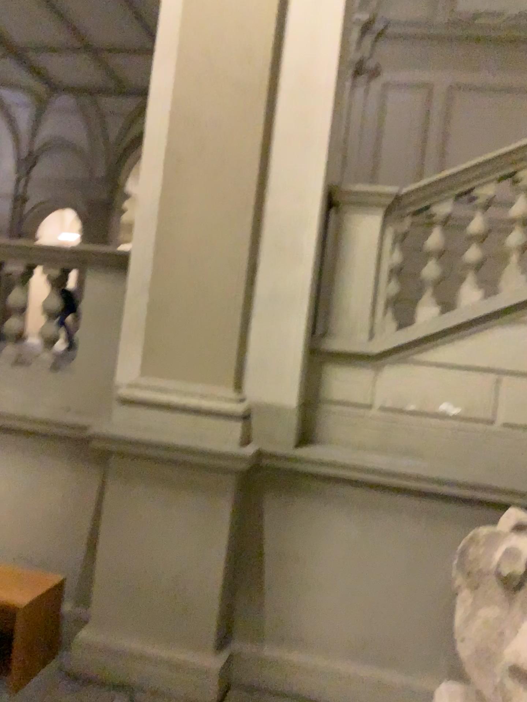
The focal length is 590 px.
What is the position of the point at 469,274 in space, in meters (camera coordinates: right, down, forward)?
(1.19, -0.40, 3.38)

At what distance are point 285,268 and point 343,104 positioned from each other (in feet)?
3.14

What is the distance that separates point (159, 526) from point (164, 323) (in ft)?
3.54

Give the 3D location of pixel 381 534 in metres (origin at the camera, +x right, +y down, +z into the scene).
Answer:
(0.63, 1.02, 3.11)

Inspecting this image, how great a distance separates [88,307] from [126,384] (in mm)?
743

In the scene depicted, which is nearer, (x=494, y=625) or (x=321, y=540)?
(x=494, y=625)

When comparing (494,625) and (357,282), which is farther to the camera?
(357,282)

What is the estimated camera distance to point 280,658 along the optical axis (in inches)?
123

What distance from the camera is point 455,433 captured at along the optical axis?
3332mm

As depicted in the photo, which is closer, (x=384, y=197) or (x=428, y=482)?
(x=428, y=482)

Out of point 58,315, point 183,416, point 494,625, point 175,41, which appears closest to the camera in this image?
point 494,625

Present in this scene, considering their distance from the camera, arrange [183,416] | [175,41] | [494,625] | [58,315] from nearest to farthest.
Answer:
1. [494,625]
2. [183,416]
3. [175,41]
4. [58,315]

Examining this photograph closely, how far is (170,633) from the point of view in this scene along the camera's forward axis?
3.05 m

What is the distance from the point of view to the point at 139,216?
11.1ft

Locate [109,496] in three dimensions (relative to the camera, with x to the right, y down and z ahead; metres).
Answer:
(-0.81, 0.81, 3.10)

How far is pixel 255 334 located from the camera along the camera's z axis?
3232mm

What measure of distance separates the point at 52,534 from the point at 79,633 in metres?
0.59

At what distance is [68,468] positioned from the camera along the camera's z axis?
3.44 meters

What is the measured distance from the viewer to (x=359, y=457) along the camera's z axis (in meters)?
3.22

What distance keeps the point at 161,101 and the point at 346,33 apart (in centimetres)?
109

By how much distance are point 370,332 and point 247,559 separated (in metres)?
1.48

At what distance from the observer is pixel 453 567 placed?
2.09 meters

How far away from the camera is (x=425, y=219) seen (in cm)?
351
